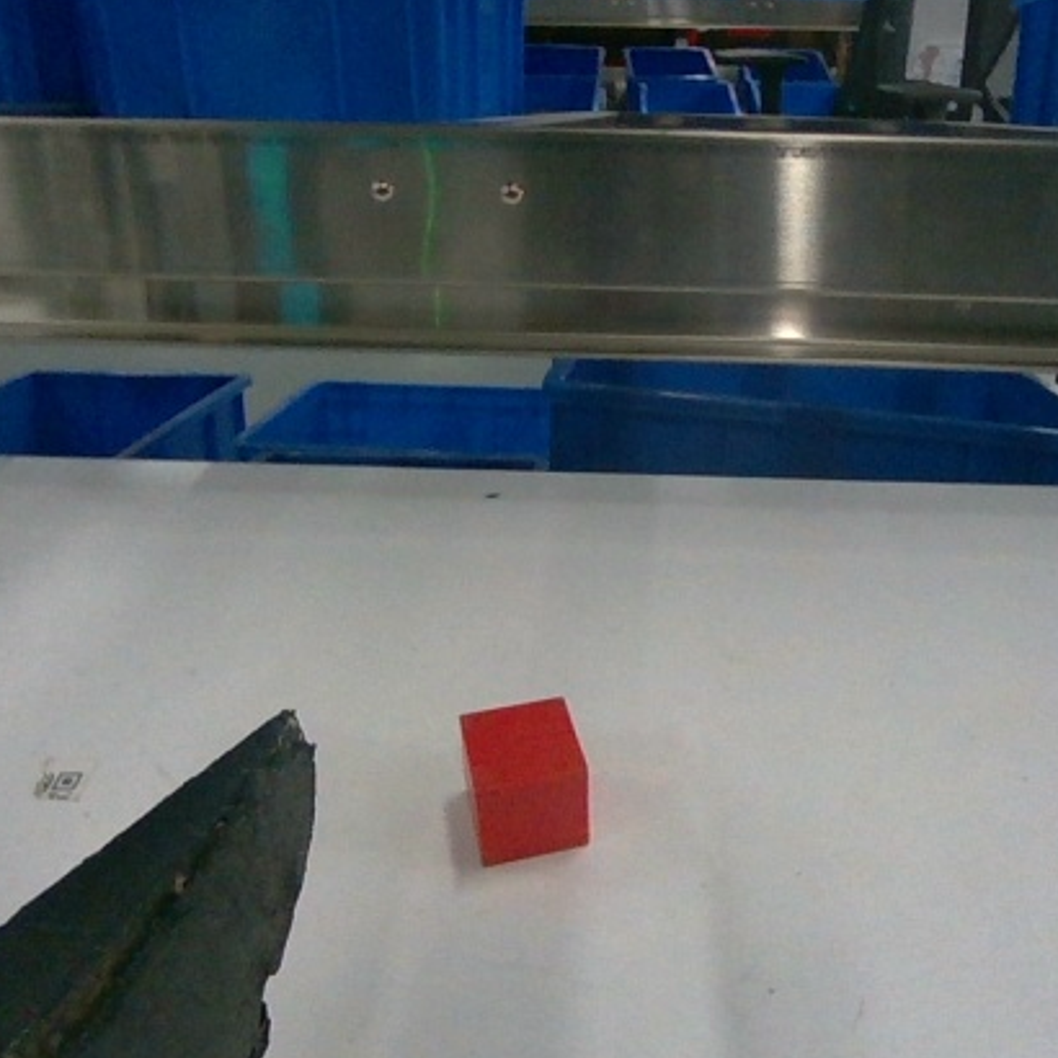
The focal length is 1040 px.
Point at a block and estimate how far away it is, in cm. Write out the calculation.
Position in the image: (527, 778)
Endpoints: (516, 706), (541, 856)
Apparent size = √((541 − 516)² + (856 − 706)²) = 152 px
Real size ≈ 4.8 cm
Distance from the camera = focal length × real size / apparent size = 1040 × 4.8 / 152 = 32.8 cm
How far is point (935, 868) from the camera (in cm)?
33.2
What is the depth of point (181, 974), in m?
0.076
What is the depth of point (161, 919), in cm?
7.3
